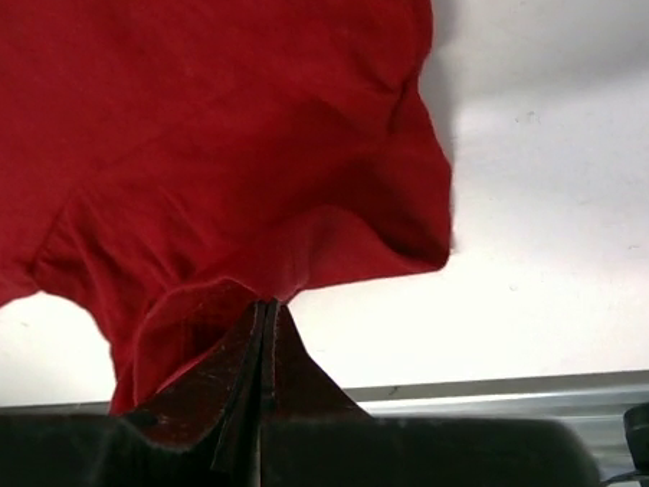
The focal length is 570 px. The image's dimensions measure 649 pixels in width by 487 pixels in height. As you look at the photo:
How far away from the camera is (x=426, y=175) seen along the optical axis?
0.615ft

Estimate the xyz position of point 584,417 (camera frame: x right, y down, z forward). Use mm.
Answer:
(113, 76, 252)

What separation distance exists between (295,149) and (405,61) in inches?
1.89

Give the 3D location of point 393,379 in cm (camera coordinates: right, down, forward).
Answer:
(3.3, 6.5, 27.2)

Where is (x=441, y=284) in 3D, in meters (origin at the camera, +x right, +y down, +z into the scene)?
(0.045, 0.016, 0.223)

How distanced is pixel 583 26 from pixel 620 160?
0.044m

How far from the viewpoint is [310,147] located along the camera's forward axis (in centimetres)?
19.0

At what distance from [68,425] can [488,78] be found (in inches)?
6.20

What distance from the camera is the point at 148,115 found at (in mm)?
199

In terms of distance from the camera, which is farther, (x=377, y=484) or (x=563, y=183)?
(x=563, y=183)

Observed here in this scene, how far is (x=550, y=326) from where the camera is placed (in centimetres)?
22.4

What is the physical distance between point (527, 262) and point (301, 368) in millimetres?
132

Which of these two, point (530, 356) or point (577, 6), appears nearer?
point (577, 6)

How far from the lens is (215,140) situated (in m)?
0.199

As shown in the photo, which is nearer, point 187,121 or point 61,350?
point 187,121

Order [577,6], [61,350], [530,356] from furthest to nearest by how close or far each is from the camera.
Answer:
[61,350] → [530,356] → [577,6]

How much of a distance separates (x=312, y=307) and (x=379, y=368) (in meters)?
0.047

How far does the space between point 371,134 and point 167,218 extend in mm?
95

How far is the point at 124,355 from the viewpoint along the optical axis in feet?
0.907

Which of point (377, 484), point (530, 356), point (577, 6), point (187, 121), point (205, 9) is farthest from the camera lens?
point (530, 356)

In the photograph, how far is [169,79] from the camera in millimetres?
188

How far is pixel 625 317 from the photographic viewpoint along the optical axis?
0.212 metres

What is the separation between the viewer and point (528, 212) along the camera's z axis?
192 mm
